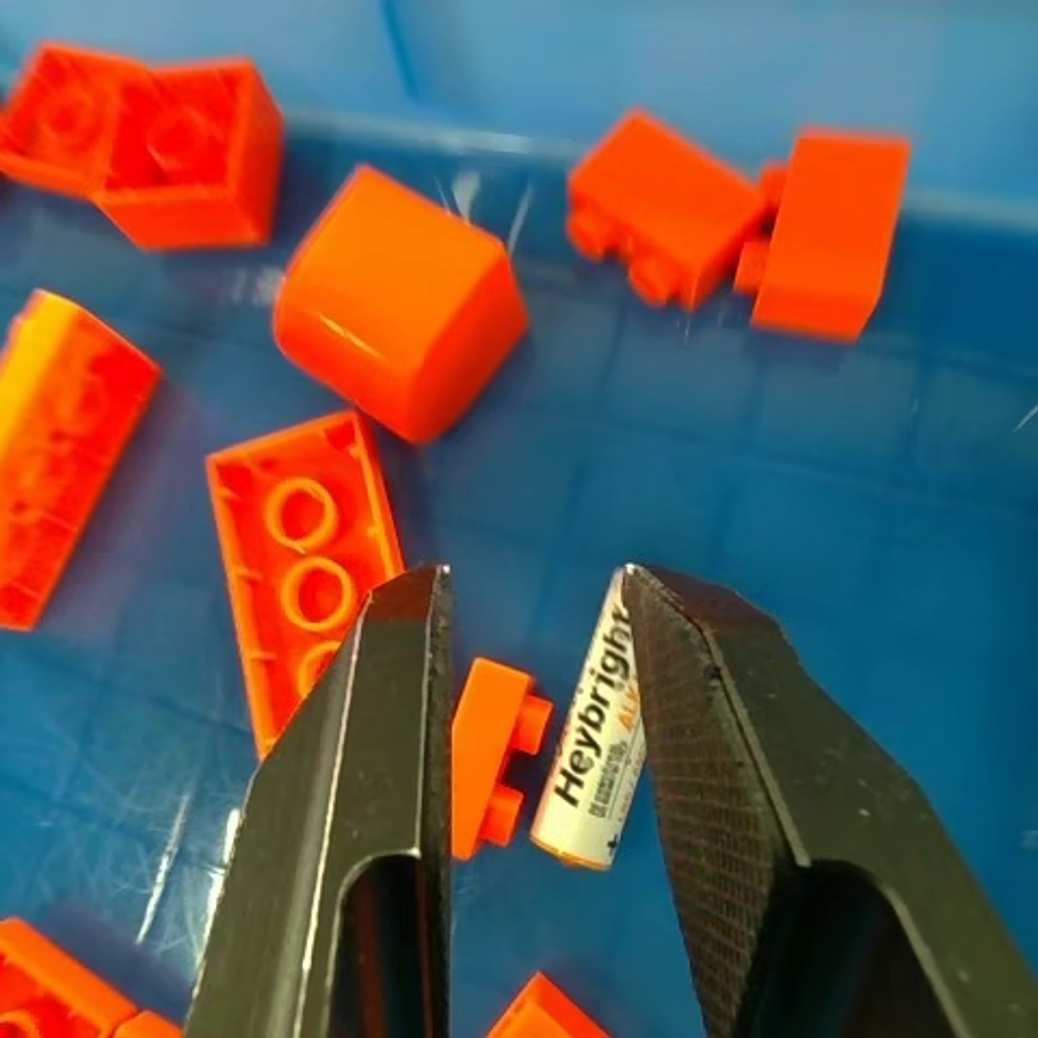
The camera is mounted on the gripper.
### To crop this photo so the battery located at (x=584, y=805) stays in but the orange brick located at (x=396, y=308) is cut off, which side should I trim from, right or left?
left

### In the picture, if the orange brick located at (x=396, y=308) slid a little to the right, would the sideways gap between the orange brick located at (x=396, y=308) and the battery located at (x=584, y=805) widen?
no

